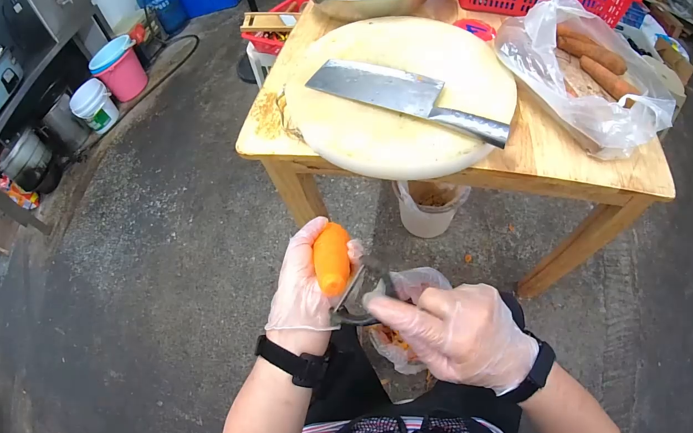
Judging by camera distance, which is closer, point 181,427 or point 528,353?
point 528,353

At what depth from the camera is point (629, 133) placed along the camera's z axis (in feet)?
1.251

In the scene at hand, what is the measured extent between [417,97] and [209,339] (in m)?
1.043

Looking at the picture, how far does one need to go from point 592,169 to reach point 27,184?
6.551 ft

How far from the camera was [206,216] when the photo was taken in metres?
1.321

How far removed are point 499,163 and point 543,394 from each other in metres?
0.320

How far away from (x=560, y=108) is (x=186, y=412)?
1295mm

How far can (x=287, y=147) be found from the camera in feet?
1.669

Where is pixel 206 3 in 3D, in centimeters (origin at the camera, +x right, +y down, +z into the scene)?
(-102.9, -155.9, 198.5)

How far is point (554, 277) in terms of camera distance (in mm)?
847

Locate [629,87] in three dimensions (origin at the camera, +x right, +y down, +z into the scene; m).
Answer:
(0.541, -0.252, 0.450)

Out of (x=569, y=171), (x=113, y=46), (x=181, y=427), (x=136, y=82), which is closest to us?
(x=569, y=171)

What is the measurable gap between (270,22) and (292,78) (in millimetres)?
724

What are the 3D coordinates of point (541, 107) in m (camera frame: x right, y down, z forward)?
(0.328, -0.186, 0.486)

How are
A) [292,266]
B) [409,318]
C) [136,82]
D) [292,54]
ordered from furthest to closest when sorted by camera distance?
[136,82]
[292,54]
[292,266]
[409,318]

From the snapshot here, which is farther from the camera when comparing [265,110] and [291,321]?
[265,110]

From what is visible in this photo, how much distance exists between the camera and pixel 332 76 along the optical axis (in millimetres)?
511

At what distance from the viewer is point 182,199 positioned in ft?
4.449

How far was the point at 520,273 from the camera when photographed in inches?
44.56

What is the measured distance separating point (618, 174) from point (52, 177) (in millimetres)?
2105

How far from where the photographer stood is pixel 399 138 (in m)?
0.444

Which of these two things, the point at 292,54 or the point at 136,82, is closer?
the point at 292,54

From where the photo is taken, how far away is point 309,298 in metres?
0.327
